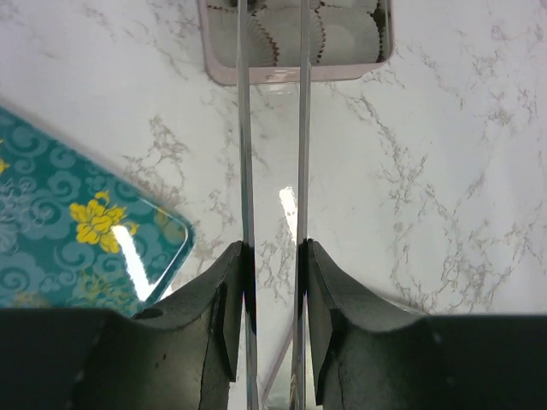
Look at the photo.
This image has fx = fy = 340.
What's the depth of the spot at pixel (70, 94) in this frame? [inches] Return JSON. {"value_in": 12.4}
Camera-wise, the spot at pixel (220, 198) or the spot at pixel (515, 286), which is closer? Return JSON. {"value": "spot at pixel (220, 198)"}
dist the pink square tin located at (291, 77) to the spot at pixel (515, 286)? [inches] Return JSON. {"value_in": 16.9}
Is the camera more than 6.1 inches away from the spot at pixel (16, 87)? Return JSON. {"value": true}
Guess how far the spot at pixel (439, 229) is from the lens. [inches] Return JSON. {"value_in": 17.0}
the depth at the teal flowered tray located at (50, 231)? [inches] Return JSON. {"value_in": 12.6}
